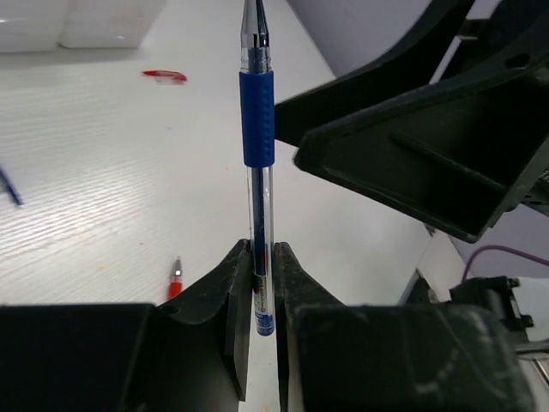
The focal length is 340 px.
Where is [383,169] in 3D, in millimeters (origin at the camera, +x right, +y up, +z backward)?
(39, 15, -122)

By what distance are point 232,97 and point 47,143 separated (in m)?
0.233

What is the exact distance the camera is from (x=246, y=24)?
0.092 meters

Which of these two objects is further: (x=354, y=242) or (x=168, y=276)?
(x=354, y=242)

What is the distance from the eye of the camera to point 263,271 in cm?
12.9

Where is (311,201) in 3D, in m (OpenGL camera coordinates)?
(0.048, 0.013, -0.464)

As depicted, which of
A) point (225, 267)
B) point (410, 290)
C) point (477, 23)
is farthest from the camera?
point (410, 290)

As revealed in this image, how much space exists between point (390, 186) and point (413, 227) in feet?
1.823

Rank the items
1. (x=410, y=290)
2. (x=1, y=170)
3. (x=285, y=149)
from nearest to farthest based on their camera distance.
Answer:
(x=1, y=170) → (x=285, y=149) → (x=410, y=290)

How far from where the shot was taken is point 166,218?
310 millimetres

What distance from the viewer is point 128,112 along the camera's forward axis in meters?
0.328

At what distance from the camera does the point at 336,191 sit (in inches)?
20.20

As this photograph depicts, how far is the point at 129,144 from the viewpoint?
31.5 cm

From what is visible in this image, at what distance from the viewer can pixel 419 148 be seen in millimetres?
121

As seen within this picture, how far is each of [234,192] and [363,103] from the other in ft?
0.772

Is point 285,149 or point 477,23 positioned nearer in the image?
point 477,23

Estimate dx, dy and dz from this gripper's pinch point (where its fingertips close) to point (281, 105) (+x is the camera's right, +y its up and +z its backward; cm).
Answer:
(0.8, 6.4, -0.2)

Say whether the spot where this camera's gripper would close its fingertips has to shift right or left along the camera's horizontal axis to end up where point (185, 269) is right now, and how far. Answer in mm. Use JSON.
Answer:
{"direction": "left", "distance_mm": 76}

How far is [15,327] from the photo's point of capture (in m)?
0.034

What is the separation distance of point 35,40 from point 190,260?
0.226m

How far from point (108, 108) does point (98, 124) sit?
23mm

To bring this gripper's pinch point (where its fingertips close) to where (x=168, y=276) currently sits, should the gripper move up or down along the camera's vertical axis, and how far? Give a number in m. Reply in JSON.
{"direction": "down", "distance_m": 0.041}

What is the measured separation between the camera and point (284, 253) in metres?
0.123

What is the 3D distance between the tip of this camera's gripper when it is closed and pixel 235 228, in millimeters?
212

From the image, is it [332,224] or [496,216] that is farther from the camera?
[332,224]

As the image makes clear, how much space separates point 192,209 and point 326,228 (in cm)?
20.1

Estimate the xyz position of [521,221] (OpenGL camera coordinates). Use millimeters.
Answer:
(464, -19, -629)
